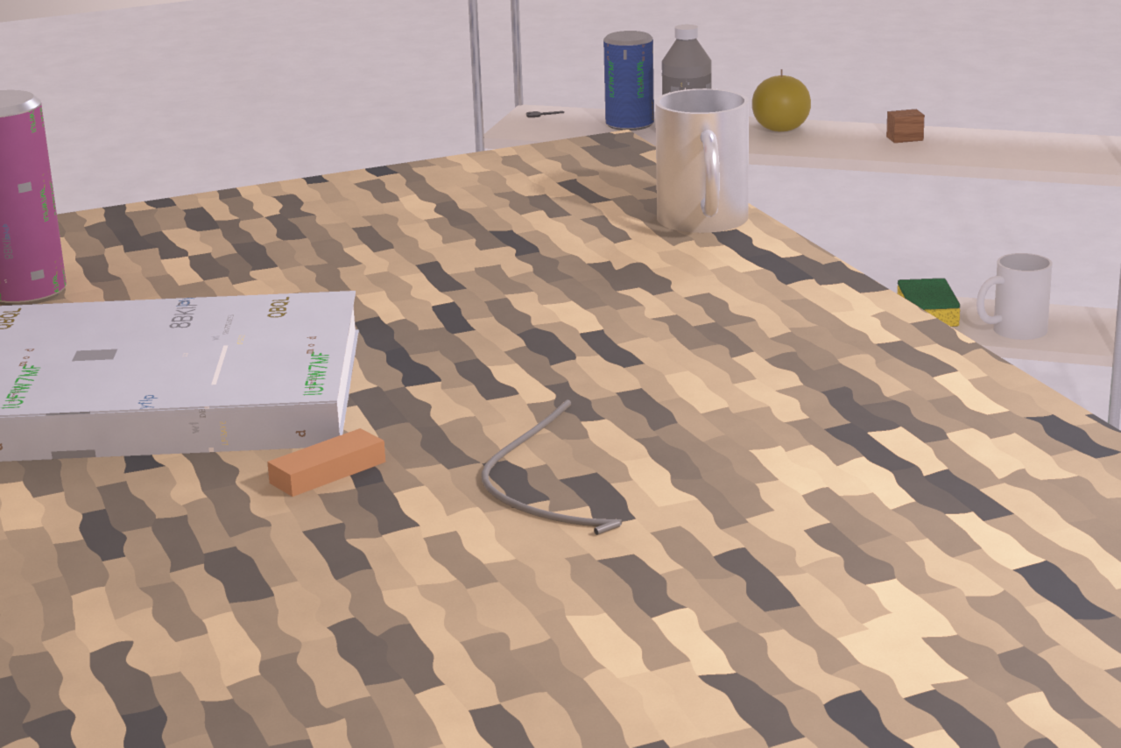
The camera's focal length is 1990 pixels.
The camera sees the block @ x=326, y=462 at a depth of 1.05 m.
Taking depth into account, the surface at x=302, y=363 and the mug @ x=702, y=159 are 0.38 m apart.
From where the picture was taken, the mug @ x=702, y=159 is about 1.38 m away.
